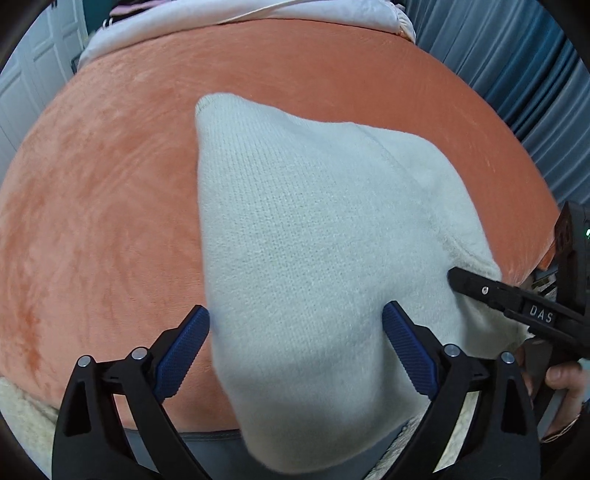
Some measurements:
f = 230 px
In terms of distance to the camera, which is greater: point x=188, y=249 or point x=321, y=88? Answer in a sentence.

My answer is point x=321, y=88.

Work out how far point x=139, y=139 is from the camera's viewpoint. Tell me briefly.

22.6 centimetres.

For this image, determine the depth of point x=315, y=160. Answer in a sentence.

Point x=315, y=160 sits about 14.7 centimetres away.

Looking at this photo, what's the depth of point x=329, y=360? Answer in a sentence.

It's 10.2 centimetres away.

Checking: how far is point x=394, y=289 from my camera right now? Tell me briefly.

Maybe 12.6 centimetres.

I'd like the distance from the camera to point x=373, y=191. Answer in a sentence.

That's 14.9 centimetres.

